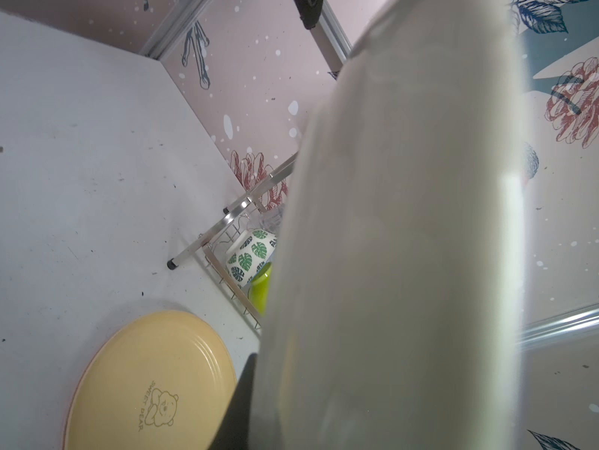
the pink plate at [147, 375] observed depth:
28.5 centimeters
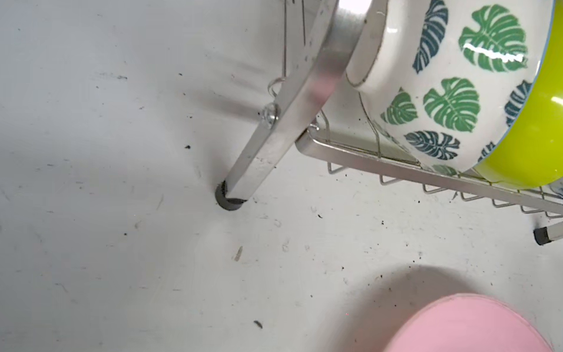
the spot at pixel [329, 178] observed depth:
26.8 centimeters
